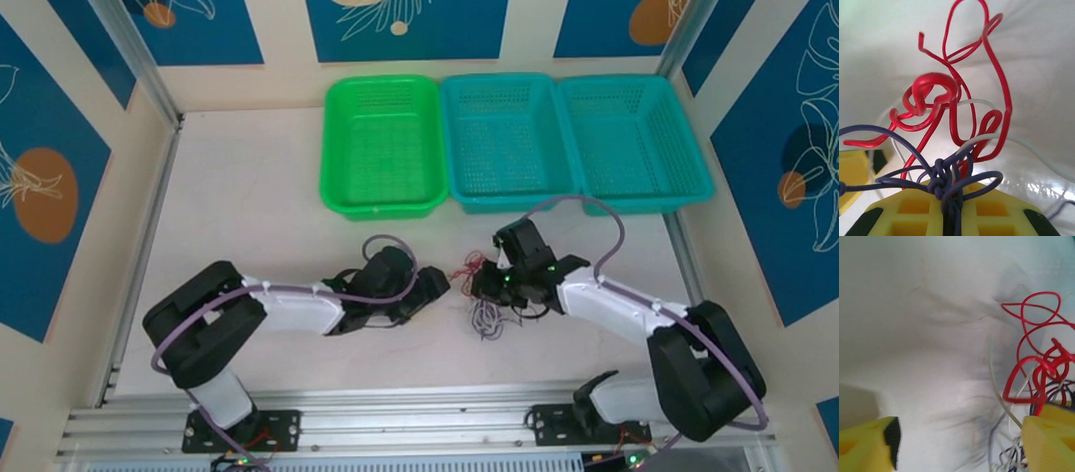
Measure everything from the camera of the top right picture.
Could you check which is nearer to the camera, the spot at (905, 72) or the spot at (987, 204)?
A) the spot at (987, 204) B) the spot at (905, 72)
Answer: A
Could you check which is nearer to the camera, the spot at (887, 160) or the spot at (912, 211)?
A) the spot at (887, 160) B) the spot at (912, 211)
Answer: B
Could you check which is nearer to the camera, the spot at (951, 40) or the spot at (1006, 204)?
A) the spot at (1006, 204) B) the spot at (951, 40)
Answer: A
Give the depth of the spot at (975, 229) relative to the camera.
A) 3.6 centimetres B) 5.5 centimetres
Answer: B
